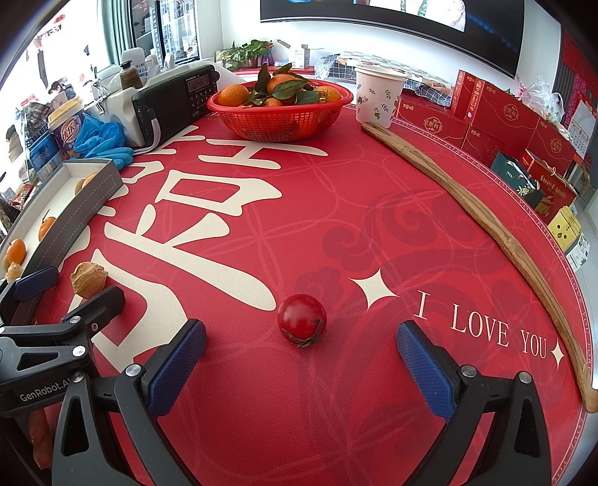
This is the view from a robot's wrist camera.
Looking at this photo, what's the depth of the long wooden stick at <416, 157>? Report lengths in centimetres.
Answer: ~21.1 cm
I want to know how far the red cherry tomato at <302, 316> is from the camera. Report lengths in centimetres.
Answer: ~10.0 cm
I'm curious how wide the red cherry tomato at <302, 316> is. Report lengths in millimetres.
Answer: ~22 mm
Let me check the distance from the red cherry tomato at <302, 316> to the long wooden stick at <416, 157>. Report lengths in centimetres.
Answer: ~21.3 cm
